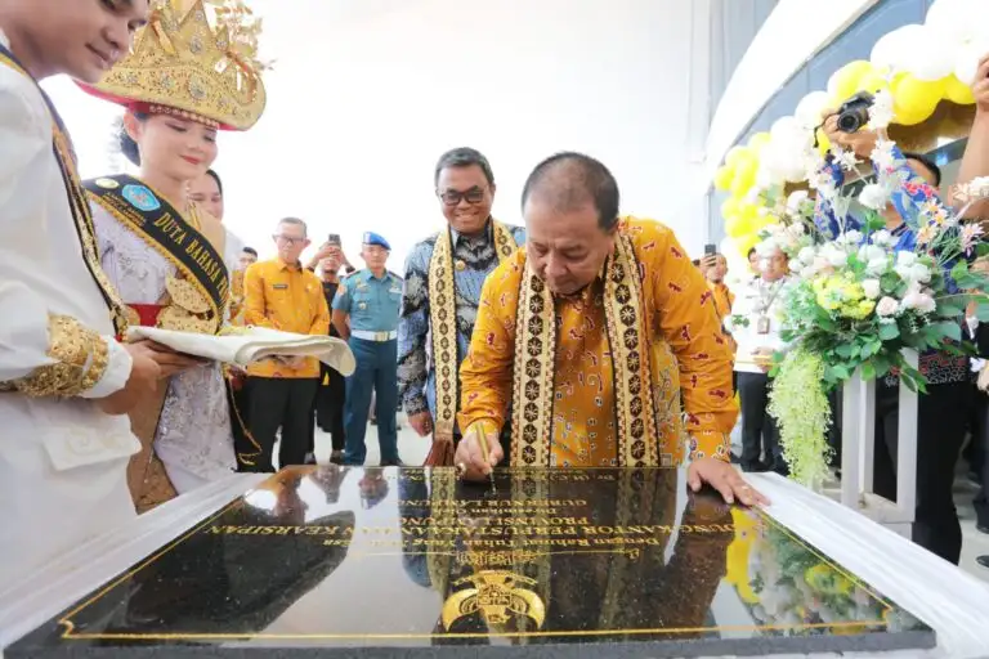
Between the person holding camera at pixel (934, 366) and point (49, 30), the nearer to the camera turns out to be point (49, 30).
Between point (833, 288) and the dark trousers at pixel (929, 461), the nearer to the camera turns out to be point (833, 288).
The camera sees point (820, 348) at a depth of 220 cm.
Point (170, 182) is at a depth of 200 cm.
